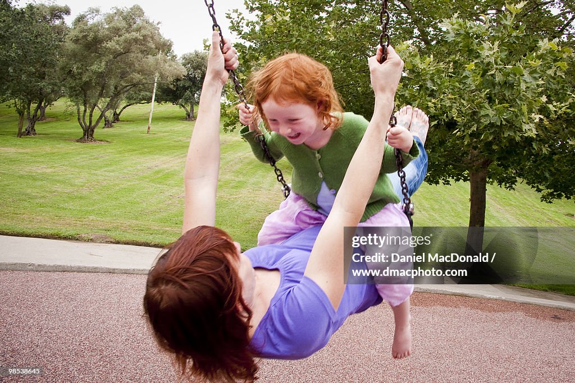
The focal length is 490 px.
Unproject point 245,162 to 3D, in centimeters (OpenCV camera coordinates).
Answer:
(-168, -115, 1947)

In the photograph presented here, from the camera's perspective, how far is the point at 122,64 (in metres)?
20.4

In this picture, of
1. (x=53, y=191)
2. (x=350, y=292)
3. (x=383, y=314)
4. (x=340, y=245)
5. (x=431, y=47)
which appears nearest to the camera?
(x=340, y=245)

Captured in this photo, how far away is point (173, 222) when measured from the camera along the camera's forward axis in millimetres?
10875

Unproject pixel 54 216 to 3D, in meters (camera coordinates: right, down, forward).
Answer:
(-4.66, 0.49, 9.87)

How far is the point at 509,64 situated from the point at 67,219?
8.23 metres

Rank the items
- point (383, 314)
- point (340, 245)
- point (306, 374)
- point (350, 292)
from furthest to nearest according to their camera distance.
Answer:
point (383, 314)
point (306, 374)
point (350, 292)
point (340, 245)

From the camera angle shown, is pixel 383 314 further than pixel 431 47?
No

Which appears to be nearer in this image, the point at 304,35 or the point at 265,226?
the point at 265,226

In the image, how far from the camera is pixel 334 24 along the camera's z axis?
7070 millimetres

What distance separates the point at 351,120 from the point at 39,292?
4.83m

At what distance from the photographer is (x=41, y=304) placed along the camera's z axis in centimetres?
508

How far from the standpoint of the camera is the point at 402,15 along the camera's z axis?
298 inches

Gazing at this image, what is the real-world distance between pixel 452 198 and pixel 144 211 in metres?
11.2

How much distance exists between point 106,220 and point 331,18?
6005 millimetres

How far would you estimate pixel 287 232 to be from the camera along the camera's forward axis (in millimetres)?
1836

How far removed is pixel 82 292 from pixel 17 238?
2.26m

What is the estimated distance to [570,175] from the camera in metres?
7.00

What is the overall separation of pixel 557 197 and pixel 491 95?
371 centimetres

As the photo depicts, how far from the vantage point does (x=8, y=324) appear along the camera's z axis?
4570 mm

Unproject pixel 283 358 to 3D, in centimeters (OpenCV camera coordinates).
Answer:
(-1, 48, 141)

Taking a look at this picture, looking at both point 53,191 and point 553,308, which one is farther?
point 53,191

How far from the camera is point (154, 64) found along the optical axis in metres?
20.9
